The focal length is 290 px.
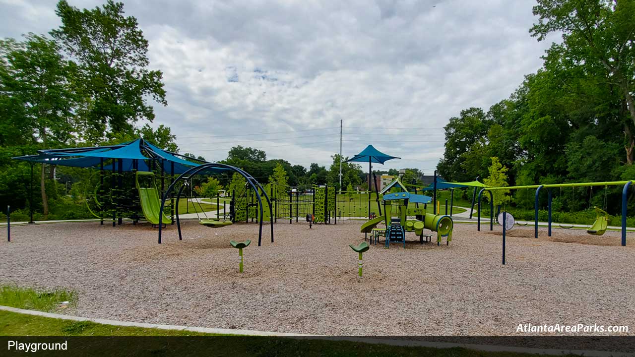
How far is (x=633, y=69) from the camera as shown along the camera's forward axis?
63.2ft

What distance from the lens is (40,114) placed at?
15.2 metres

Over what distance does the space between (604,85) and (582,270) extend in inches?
896

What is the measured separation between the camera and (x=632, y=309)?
161 inches

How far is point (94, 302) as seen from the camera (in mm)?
4145

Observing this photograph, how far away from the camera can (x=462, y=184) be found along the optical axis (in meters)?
20.0

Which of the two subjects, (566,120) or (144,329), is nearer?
(144,329)

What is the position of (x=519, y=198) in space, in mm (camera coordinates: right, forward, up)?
(18999, 27016, -1893)

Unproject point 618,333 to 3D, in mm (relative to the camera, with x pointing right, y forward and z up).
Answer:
(3477, 3309, -1789)

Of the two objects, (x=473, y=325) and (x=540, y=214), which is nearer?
(x=473, y=325)

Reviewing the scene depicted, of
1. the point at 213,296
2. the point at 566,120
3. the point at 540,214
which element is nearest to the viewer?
the point at 213,296

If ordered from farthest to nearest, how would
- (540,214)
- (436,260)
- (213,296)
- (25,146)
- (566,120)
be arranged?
1. (566,120)
2. (540,214)
3. (25,146)
4. (436,260)
5. (213,296)

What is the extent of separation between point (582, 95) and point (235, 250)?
27930mm

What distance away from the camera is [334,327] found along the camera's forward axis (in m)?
3.36

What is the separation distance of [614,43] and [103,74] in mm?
36107

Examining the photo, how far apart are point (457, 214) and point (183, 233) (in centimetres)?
1952

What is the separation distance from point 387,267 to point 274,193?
10103 mm

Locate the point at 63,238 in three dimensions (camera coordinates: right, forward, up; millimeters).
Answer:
(-8451, 9531, -2004)

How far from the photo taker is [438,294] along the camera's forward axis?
4609 millimetres

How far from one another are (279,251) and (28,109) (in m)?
16.5

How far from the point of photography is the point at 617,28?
61.3 feet

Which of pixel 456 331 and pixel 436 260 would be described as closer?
pixel 456 331

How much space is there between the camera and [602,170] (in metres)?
19.5
